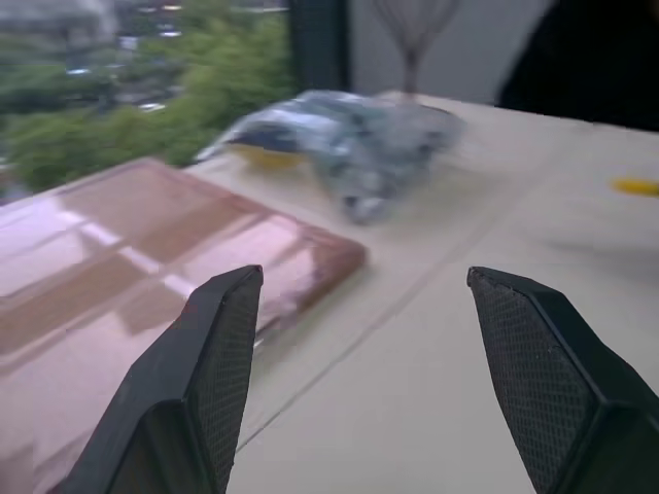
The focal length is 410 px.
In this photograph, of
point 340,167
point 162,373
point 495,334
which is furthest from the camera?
point 340,167

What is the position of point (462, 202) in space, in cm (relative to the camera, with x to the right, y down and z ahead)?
(14.5, -5.0, 44.4)

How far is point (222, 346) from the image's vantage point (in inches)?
2.80

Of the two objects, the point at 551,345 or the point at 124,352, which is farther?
the point at 124,352

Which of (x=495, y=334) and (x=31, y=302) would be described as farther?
(x=31, y=302)

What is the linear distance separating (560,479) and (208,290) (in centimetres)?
7.0

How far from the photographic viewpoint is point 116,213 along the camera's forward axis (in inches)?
17.51

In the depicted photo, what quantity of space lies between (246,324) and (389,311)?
0.239m

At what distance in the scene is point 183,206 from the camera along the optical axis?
448 millimetres

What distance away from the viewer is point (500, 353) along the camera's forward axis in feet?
0.279

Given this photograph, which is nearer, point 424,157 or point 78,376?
point 78,376

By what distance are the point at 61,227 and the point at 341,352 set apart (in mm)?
339

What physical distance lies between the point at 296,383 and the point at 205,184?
30.4 cm

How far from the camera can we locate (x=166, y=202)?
45.7cm

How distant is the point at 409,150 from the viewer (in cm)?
42.8

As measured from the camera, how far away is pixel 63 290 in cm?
33.7

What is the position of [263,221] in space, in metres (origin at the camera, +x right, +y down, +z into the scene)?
(-0.067, -0.027, 0.413)

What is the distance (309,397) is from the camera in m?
0.256

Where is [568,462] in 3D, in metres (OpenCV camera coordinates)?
(0.037, 0.033, 0.062)

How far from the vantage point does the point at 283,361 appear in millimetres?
278

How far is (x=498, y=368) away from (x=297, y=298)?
0.242 metres

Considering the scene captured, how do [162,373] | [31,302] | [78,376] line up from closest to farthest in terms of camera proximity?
1. [162,373]
2. [78,376]
3. [31,302]

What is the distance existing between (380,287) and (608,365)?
0.275m
